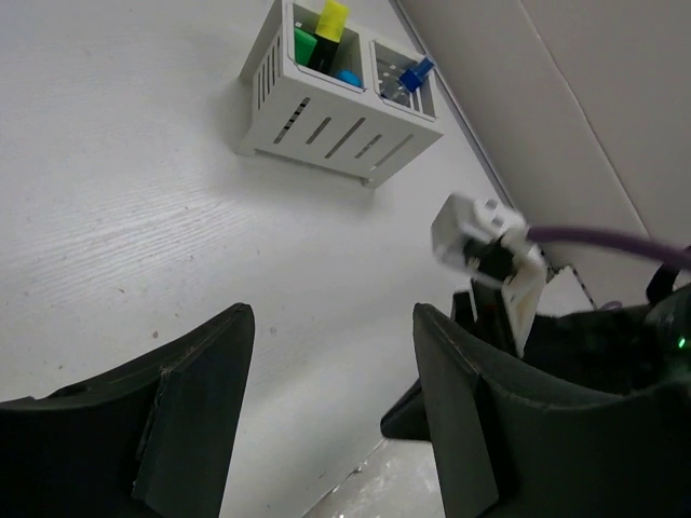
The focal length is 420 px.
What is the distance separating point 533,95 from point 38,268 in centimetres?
70.0

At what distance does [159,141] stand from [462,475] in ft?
1.406

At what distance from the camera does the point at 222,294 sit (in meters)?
0.404

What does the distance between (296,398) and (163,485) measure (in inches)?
13.61

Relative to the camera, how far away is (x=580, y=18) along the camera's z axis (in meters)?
0.593

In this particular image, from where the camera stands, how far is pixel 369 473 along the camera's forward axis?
0.425 metres

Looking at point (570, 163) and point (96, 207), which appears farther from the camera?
point (570, 163)

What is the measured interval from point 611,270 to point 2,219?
2.622 ft

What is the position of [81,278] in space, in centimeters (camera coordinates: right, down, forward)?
(-22.1, 1.1, 34.6)

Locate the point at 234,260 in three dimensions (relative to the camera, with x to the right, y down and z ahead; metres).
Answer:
(-0.114, -0.005, 0.422)

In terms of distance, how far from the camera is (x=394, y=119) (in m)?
0.429

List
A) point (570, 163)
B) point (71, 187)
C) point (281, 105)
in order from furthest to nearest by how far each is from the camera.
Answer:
point (570, 163)
point (281, 105)
point (71, 187)

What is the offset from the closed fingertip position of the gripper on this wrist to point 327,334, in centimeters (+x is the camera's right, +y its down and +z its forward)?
(-1.6, 5.7, 30.2)

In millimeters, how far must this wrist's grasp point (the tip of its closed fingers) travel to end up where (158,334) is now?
270

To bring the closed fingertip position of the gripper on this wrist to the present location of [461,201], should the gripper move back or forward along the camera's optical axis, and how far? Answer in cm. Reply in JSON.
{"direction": "forward", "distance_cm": 6.0}

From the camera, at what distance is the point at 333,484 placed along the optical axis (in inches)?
15.87

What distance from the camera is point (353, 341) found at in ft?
1.525

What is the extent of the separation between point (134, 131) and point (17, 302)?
18.8 centimetres

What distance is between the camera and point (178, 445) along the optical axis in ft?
0.275

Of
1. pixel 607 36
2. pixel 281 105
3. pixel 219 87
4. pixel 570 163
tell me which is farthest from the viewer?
pixel 570 163

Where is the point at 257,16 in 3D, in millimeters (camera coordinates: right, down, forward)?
(-118, -321, 541)

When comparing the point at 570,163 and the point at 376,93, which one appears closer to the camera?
the point at 376,93

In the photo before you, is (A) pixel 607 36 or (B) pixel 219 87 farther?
(A) pixel 607 36

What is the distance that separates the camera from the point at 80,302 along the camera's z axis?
0.340m

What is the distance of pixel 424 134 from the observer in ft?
1.485

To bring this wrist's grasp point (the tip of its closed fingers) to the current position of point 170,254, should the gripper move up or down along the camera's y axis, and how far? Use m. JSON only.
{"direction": "up", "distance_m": 0.026}

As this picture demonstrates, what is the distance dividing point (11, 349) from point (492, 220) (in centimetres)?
34.5
